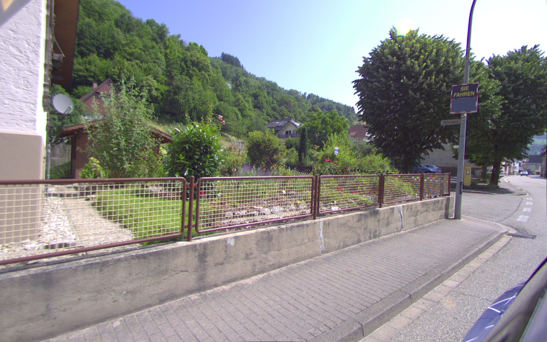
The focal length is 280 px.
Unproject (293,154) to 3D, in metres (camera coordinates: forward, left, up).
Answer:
(33.01, -2.71, 1.44)

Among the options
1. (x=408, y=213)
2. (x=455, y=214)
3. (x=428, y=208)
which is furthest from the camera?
(x=455, y=214)

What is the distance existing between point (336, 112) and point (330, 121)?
2.81m

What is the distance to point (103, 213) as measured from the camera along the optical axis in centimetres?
471

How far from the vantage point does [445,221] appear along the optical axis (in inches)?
289

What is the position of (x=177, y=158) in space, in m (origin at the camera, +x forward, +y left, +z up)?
(5.76, 1.89, 0.17)

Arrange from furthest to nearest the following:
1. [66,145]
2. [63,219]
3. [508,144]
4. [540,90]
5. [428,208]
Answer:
[508,144] → [540,90] → [66,145] → [428,208] → [63,219]

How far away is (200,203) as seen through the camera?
4.88 meters

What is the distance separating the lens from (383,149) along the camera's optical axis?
65.8 feet

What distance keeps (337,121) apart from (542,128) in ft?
132

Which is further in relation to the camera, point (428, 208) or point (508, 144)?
point (508, 144)

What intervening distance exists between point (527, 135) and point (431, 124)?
8847 millimetres

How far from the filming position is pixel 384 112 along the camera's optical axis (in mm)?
17660

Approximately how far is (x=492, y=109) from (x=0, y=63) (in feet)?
67.6

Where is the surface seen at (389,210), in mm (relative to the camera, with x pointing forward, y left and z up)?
(5754, -2429, -832)

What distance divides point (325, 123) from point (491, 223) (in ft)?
179

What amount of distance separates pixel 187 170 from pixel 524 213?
11.4 metres

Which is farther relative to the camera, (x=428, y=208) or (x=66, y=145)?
(x=66, y=145)

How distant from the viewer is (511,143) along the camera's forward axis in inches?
790

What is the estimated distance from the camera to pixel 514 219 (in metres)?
8.51

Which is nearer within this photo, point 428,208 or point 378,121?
point 428,208

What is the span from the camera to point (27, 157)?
2.90 metres

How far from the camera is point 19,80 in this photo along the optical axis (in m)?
2.90
